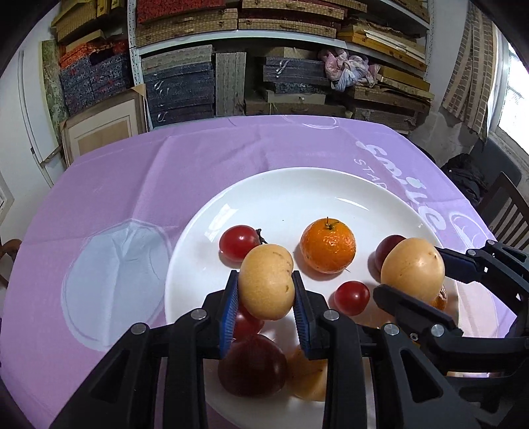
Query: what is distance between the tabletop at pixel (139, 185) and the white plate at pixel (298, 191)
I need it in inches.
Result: Around 9 in.
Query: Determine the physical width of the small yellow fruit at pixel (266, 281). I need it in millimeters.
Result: Around 29 mm.
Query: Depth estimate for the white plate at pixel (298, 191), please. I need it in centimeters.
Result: Around 22 cm.
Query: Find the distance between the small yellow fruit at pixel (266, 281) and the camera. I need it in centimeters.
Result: Around 10 cm.
